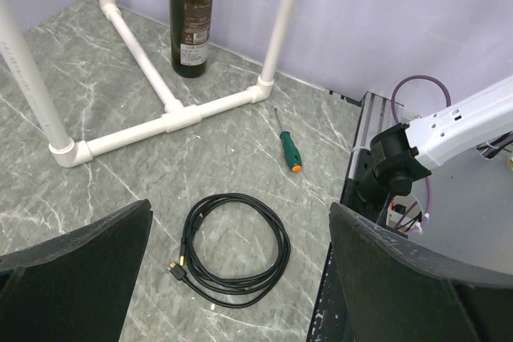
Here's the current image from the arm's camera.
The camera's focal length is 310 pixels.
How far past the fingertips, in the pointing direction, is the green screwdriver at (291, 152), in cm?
Around 29.7 cm
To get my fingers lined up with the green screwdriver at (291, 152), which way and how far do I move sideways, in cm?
Right: 7.4 cm
